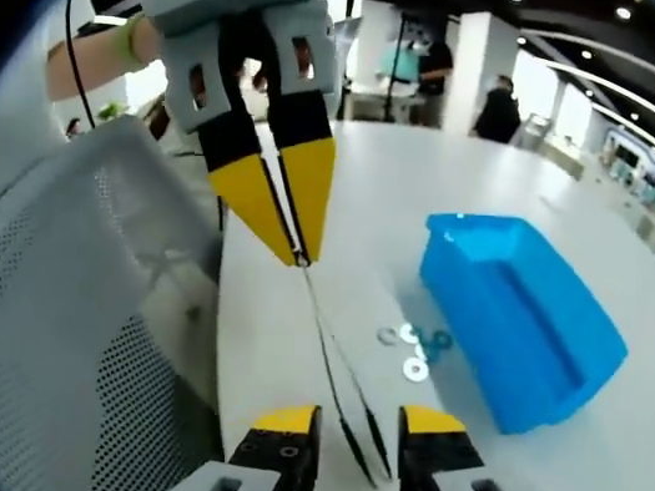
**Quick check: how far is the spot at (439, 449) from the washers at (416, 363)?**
It's about 10.2 cm.

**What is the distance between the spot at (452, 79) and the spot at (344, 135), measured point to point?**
Best guess: 395.1 cm.

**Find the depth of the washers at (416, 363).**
It's about 15.2 cm away.

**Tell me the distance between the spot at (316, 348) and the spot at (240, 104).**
I get 14.4 cm.

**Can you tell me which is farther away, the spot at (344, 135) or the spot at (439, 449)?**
Probably the spot at (344, 135).

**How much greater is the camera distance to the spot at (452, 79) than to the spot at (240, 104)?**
Just about 307.0 cm.

